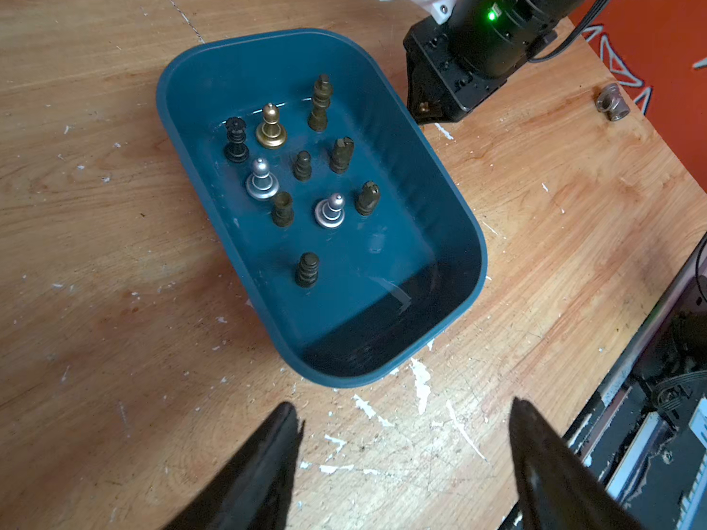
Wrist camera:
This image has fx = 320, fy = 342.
(1) Which way, and how far, should the hand shift sideways to be centered on the silver pawn at pixel x=262, y=184?
Solution: Should be 11.0 centimeters to the left.
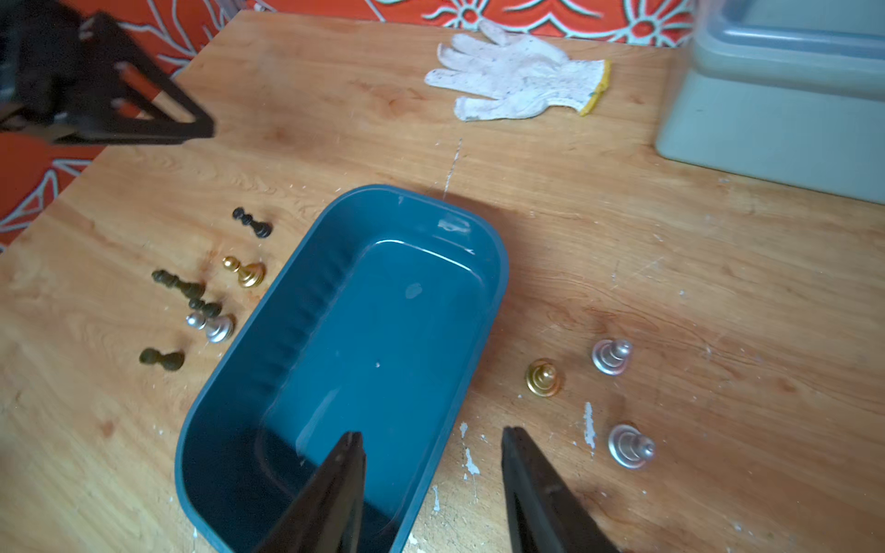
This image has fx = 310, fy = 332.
(2) Which way, and how far, should the hand shift sideways to be centered on the glove at pixel x=521, y=72?
Solution: Should be 10.4 centimeters to the right.
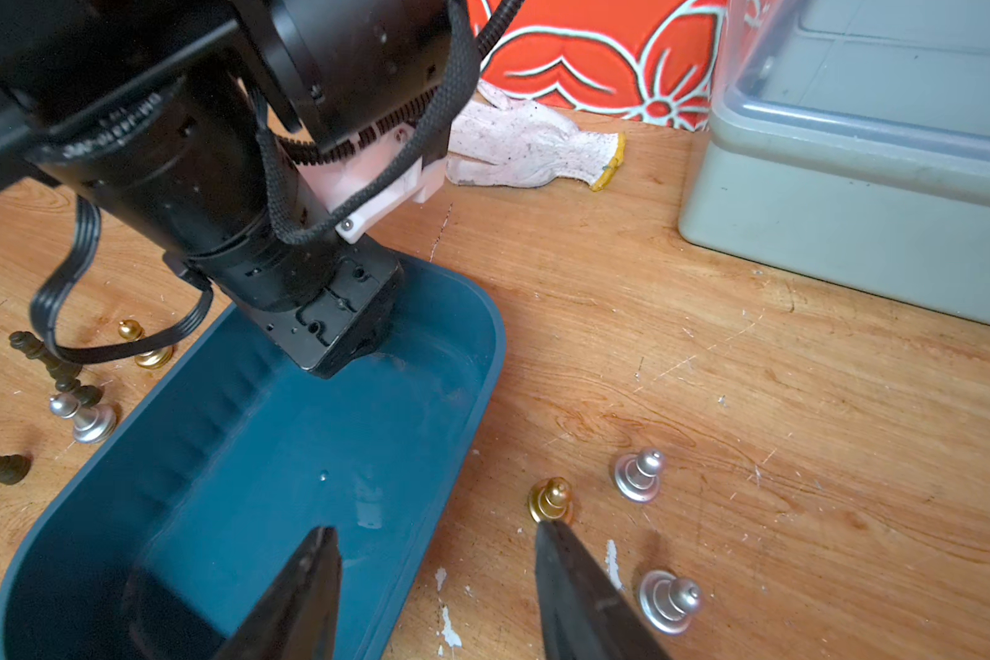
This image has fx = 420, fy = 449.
(3) Which way, and how far, should the hand shift sideways to be centered on the gold pawn at pixel x=550, y=496?
Solution: Should be 5.6 centimeters to the right.
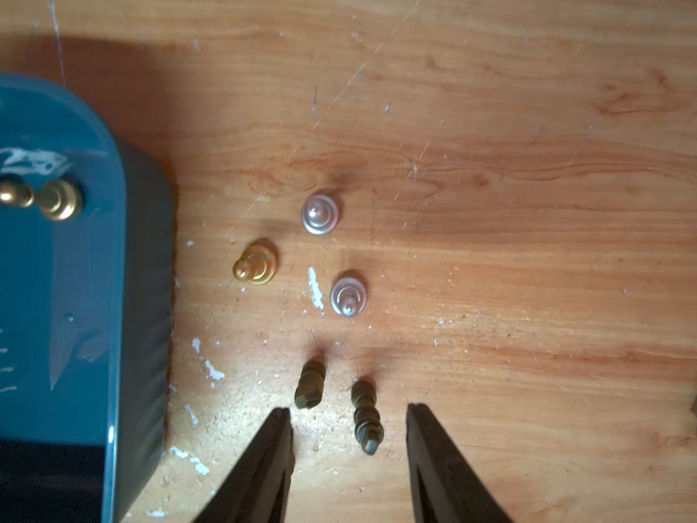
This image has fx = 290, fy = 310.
(4) Which way, and how far, should the hand shift sideways to be centered on the gold pawn at pixel x=255, y=267?
Solution: Should be 5.7 centimeters to the left.
